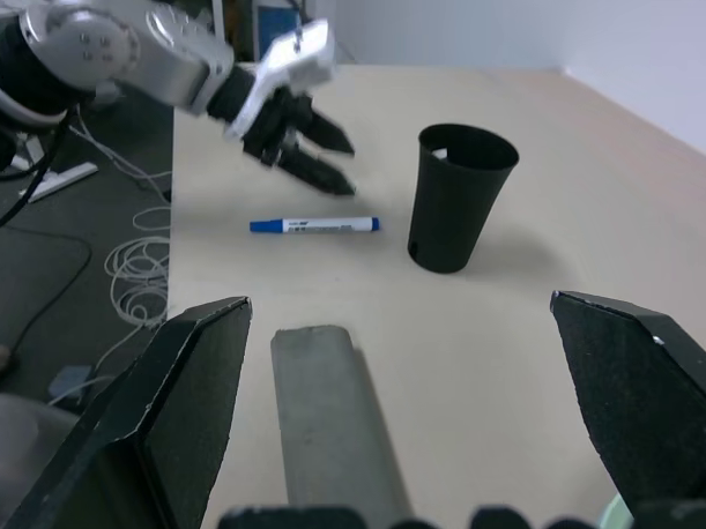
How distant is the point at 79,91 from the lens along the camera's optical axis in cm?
32.3

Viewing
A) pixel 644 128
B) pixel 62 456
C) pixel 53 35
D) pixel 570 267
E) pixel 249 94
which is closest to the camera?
pixel 62 456

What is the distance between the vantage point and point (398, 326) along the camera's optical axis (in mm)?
362

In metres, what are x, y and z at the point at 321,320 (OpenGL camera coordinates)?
(-0.024, -0.044, -0.360)

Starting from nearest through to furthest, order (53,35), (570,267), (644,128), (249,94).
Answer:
(53,35) < (249,94) < (570,267) < (644,128)

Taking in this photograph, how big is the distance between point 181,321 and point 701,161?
804 mm

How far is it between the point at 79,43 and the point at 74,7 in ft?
0.068

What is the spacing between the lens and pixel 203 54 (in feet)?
1.098

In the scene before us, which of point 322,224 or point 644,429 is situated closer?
point 644,429

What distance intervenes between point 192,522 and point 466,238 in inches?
13.16

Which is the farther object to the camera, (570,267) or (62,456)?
(570,267)

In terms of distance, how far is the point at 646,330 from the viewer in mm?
73

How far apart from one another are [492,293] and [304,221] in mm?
185

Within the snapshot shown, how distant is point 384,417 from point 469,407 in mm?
61

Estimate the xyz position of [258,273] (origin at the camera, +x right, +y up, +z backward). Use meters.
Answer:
(-0.080, -0.008, -0.389)

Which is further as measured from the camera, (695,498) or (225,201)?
(225,201)

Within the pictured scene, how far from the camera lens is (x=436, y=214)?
0.363m

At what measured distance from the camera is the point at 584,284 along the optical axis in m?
0.419

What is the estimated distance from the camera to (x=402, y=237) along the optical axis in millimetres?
442

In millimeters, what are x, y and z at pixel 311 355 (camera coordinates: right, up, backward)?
(-27, -59, -294)

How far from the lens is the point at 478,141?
38.1 cm

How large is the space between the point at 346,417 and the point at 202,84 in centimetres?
26.6

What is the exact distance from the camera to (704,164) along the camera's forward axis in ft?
2.124
